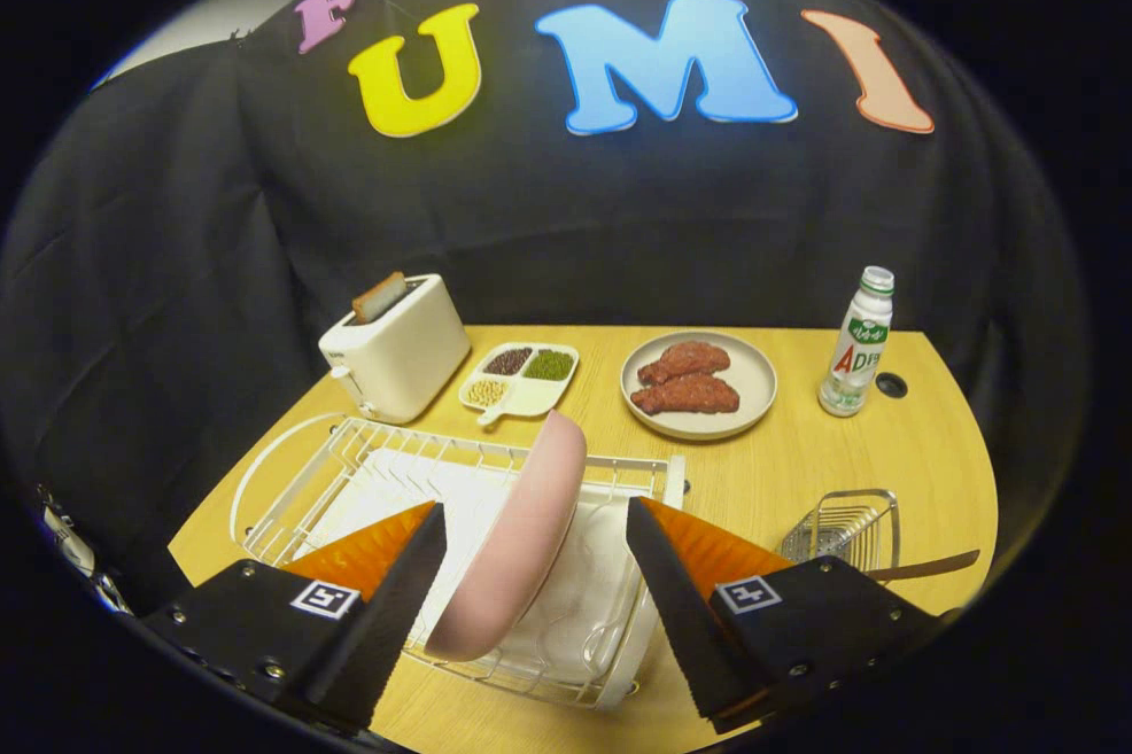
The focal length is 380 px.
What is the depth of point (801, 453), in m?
0.320
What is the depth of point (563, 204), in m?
0.574
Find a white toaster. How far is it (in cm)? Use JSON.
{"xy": [398, 355], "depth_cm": 49.8}
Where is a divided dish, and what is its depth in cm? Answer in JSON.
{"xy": [521, 380], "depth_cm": 54.5}
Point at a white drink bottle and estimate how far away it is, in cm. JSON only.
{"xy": [859, 343], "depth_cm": 28.7}
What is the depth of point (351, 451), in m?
0.469
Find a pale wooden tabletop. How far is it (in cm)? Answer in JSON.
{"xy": [805, 469], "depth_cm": 30.0}
